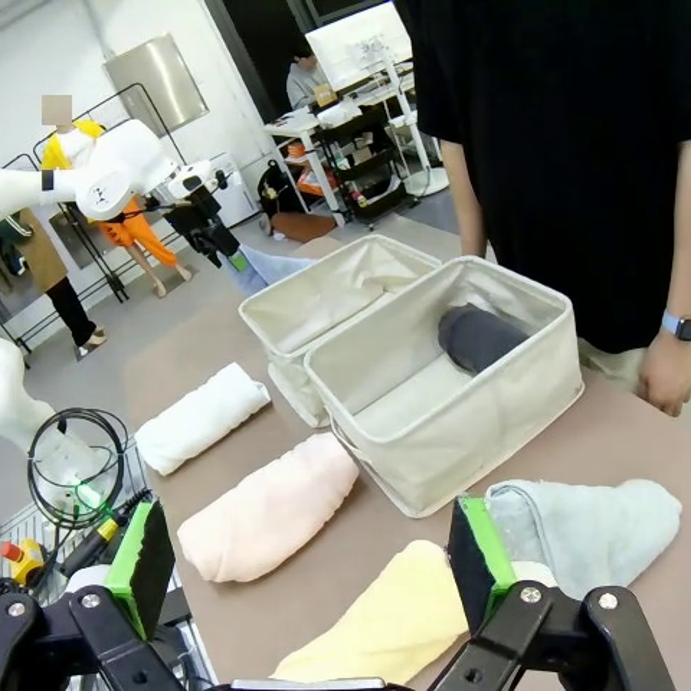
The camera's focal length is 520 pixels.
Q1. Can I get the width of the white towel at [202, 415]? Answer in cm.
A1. 8.8

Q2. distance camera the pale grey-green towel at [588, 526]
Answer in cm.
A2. 34.9

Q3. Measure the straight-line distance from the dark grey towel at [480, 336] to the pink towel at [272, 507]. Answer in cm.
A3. 33.5

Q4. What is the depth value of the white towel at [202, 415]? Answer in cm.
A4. 79.2

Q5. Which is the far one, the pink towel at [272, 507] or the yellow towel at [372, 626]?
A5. pink towel

